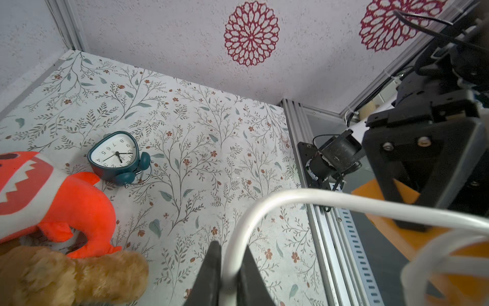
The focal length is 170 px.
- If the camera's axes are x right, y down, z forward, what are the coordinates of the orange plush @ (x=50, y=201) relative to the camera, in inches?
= -9.8, 2.5, 9.2
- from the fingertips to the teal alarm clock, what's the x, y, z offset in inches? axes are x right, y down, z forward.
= -8.5, -1.3, 8.7
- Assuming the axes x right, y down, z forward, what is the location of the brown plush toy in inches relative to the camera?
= -7.7, 4.9, 6.9
